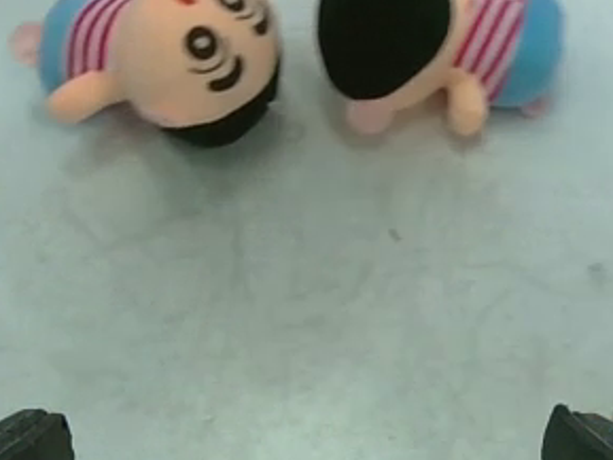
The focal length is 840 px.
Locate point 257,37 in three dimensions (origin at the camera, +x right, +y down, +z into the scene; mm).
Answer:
(-31, -122, 547)

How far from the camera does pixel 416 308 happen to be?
51.6 centimetres

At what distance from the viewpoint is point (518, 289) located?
520 mm

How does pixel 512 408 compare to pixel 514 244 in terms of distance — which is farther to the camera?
pixel 514 244

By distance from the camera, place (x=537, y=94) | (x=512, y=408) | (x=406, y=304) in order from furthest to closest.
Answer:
1. (x=537, y=94)
2. (x=406, y=304)
3. (x=512, y=408)

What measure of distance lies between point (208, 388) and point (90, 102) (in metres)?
0.208

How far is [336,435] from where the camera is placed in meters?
0.471

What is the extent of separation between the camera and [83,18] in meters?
0.570

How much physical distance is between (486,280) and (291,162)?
6.23 inches

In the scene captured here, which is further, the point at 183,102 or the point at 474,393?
the point at 183,102

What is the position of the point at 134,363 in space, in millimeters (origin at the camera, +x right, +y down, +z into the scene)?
(-104, 82, 503)

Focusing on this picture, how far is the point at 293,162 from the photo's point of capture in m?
0.586

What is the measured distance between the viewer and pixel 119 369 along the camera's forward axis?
0.501 meters

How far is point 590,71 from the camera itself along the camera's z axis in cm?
62.0

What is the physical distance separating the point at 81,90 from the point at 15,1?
18.7 centimetres

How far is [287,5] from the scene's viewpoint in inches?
26.54

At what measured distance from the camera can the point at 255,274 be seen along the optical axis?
0.535 meters

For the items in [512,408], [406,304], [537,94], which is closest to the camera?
[512,408]

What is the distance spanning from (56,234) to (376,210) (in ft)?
0.702

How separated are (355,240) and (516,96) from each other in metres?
0.148

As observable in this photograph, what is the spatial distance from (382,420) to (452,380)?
0.160 feet

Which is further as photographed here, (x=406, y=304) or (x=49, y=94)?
(x=49, y=94)

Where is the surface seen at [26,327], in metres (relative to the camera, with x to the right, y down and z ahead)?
(-0.176, 0.062, 0.521)
